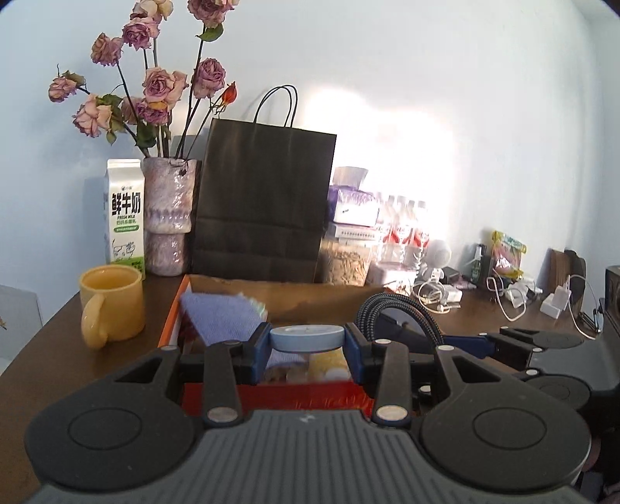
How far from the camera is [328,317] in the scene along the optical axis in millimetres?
480

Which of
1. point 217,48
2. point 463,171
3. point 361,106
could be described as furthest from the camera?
point 463,171

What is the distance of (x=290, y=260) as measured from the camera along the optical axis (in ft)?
1.965

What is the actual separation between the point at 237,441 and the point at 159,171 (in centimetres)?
54.7

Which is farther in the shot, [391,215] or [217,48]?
[391,215]

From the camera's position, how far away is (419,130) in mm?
687

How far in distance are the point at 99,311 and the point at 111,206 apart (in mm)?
243

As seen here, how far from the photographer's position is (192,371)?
0.289 feet

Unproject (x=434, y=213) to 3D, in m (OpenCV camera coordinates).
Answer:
(0.364, -0.131, 0.768)

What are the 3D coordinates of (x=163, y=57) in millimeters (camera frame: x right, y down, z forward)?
(-344, -480, 501)

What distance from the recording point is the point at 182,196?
519 millimetres

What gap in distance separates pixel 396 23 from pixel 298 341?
2.841ft

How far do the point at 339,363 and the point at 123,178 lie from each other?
47.0 centimetres

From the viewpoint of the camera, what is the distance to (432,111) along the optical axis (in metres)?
0.679

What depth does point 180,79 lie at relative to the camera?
38.0 centimetres

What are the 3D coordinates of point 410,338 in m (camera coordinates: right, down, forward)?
(0.128, 0.100, 0.338)

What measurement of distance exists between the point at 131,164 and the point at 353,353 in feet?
1.762

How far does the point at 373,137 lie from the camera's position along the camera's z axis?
0.670 metres

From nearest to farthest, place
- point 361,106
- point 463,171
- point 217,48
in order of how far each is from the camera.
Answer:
point 217,48 → point 361,106 → point 463,171

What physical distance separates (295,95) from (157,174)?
360 mm

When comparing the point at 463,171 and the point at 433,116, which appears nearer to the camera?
the point at 433,116

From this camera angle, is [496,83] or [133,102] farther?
[496,83]

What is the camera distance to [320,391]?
9.07 inches
